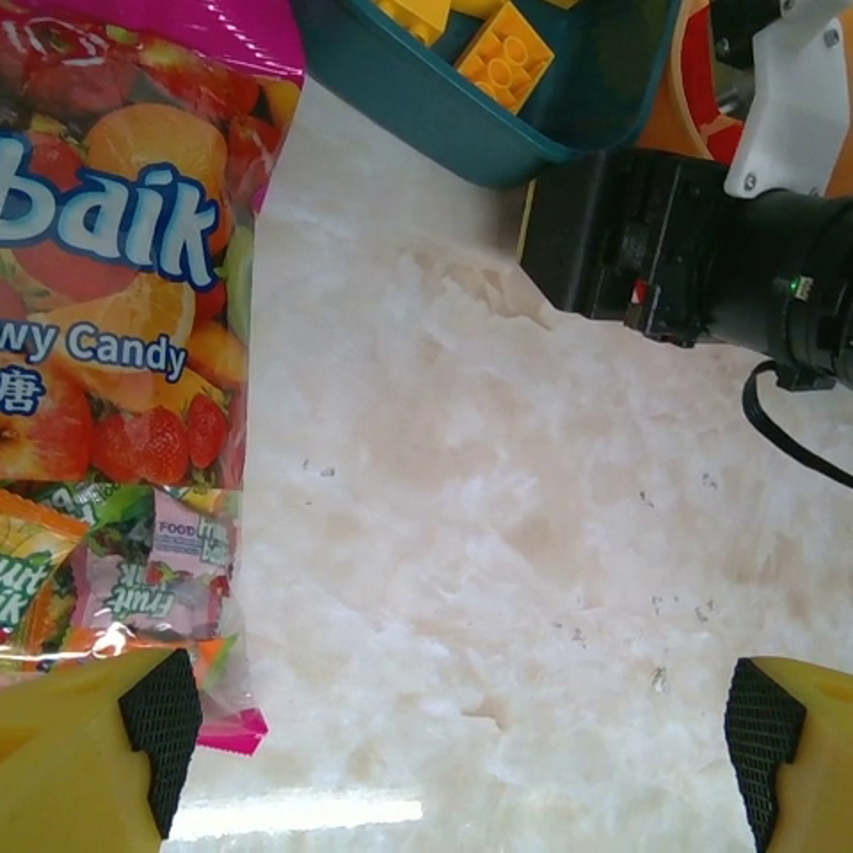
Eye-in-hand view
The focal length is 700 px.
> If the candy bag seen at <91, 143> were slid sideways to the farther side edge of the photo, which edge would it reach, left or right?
Right
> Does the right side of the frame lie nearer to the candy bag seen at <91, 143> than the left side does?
No
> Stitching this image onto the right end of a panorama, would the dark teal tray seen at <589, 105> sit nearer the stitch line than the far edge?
No
